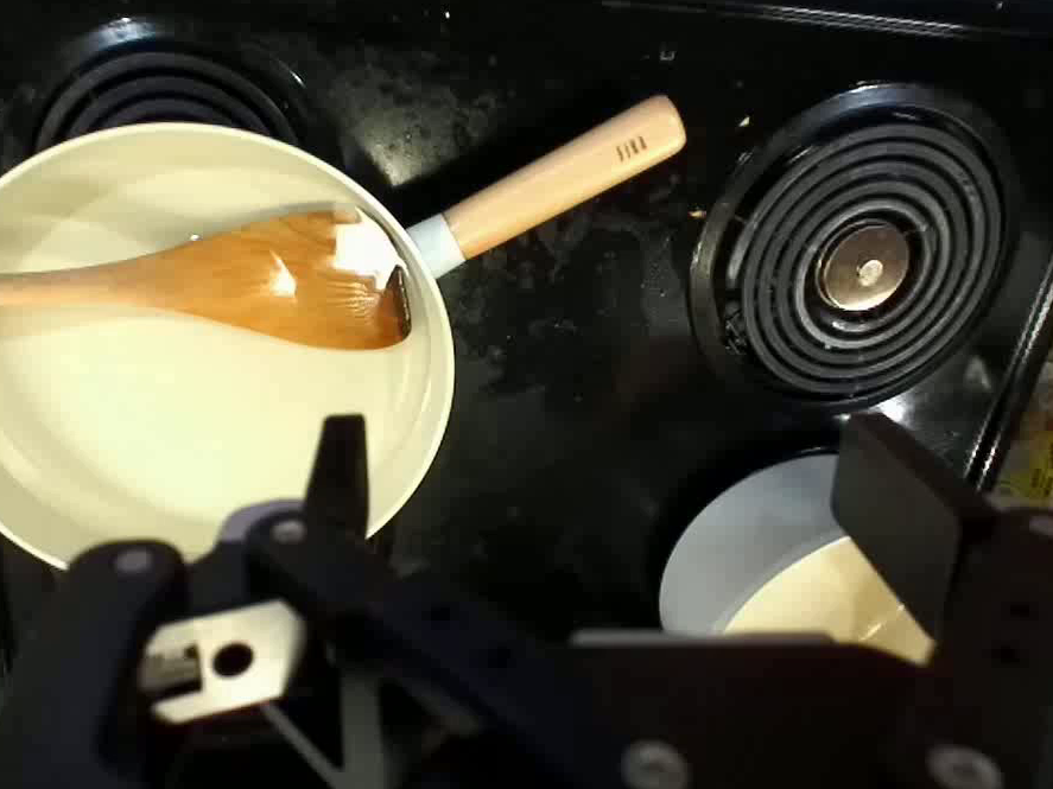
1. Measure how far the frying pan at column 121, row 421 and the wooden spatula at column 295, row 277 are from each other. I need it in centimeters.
15.1 cm
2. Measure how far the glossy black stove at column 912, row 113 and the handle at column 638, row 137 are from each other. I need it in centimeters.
19.8 cm
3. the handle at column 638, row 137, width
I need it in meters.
0.032 m
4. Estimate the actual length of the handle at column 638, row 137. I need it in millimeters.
Somewhere around 141 mm.
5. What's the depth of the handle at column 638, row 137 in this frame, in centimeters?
48.0 cm, roughly.
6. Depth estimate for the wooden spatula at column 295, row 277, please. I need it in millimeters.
Roughly 490 mm.
